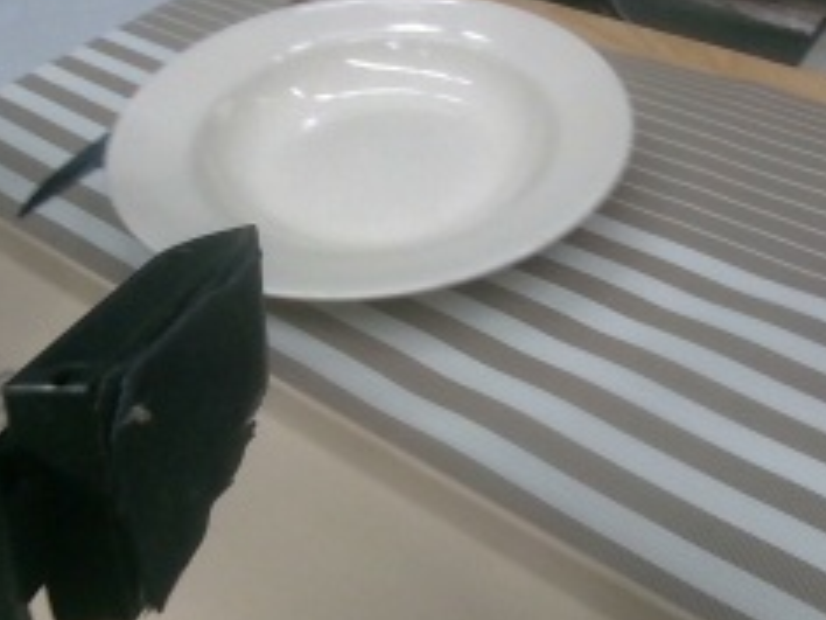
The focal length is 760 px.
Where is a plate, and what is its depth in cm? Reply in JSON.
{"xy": [400, 127], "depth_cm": 35.6}
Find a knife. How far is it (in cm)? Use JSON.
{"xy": [85, 162], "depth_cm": 35.0}
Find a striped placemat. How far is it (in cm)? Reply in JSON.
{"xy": [621, 380], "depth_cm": 25.8}
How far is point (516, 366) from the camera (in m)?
0.264
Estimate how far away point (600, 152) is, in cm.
29.9
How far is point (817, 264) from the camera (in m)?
0.297
